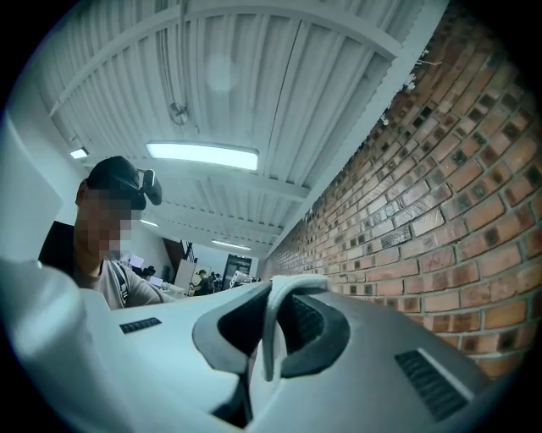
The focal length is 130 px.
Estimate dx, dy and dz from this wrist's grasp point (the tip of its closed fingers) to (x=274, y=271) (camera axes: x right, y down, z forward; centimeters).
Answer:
(2.9, 101.7, 235.8)

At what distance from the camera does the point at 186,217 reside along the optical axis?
3224 mm

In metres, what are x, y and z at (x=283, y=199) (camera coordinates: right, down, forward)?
(0.152, -0.310, 2.023)

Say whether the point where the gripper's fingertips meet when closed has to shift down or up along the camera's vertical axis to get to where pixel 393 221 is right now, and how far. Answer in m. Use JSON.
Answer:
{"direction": "up", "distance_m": 0.043}

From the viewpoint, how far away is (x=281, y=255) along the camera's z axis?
87.66 inches

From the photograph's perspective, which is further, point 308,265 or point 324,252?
point 308,265

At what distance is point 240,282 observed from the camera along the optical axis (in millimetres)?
438

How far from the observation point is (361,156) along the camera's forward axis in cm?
65.0

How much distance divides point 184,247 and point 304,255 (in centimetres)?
666.8

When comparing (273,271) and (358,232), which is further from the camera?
(273,271)

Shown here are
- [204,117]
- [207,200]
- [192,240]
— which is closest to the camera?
[204,117]

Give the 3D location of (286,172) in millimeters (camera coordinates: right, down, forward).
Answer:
(163, -576, 1559)

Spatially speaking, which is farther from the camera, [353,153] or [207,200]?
[207,200]

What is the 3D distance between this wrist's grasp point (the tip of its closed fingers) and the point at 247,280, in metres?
0.419

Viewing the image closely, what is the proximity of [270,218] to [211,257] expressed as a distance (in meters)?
4.469

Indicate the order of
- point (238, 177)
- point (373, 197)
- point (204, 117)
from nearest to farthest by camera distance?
point (373, 197)
point (204, 117)
point (238, 177)

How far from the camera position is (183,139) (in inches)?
47.66

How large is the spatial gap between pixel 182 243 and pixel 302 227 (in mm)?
6461

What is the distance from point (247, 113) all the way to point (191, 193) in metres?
1.911

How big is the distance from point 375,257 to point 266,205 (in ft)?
6.367

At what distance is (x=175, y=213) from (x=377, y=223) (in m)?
4.134

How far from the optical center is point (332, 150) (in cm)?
117.2

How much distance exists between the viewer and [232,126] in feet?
3.568

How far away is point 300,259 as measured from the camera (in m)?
1.318

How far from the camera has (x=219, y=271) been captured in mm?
5437

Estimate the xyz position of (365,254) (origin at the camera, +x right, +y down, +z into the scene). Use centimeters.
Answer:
(42.5, 16.5, 51.1)

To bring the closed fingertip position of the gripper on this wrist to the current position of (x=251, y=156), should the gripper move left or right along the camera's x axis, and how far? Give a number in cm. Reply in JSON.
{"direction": "left", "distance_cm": 16.3}
